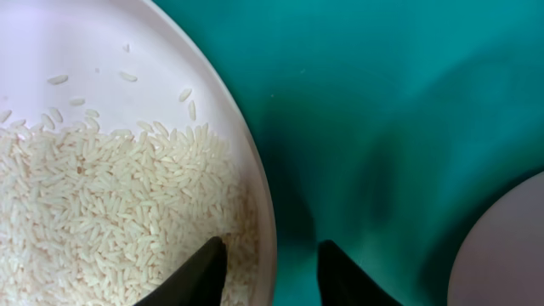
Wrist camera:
(1) Could you tell me how far to the left or right the round white plate at (66, 36) is from the fingers? Answer in cm. Write numbers in words.
Solution: Left: seven centimetres.
(2) Forward gap along the tool axis between gripper tips and the round white plate at (66, 36)? Answer in cm. Write numbers in words.
Solution: Three centimetres.
(3) Which way, up or down in the wrist camera picture, should the jaws move so they point straight at the round white plate at (66, 36)?
Solution: Up.
